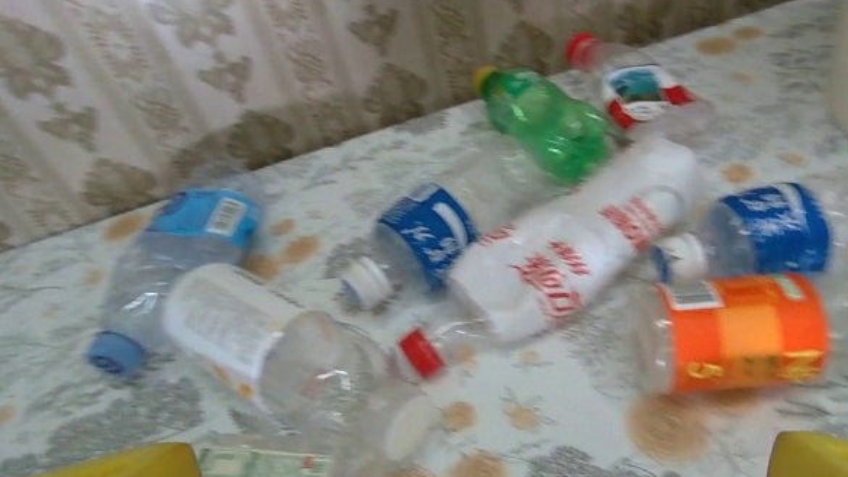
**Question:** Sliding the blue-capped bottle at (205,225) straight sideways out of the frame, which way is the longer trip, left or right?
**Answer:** Right.

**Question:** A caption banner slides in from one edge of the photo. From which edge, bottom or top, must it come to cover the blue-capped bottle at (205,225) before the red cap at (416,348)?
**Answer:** Top.

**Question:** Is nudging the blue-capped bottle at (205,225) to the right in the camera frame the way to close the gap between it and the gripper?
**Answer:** Yes.

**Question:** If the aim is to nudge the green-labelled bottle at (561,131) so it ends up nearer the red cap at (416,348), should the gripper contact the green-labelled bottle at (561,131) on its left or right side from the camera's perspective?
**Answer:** Right.

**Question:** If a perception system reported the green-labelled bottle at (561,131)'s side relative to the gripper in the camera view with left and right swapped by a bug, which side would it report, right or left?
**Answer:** Left.

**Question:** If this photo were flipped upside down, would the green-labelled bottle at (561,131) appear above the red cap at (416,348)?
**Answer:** No.

